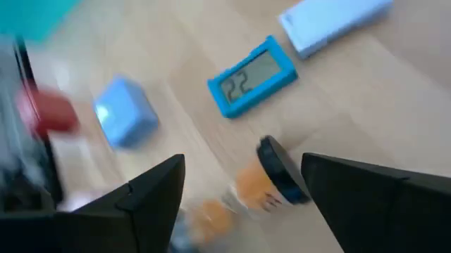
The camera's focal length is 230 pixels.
In the camera image, is it false that the blue cube seen at [126, 112] isn't on the teal clock seen at [251, 76]'s left?
Answer: yes
A gripper sweeps horizontally across the image from the right edge to the left edge. Which does it pass first, the teal clock seen at [251, 76] or the blue cube seen at [126, 112]?
Answer: the teal clock
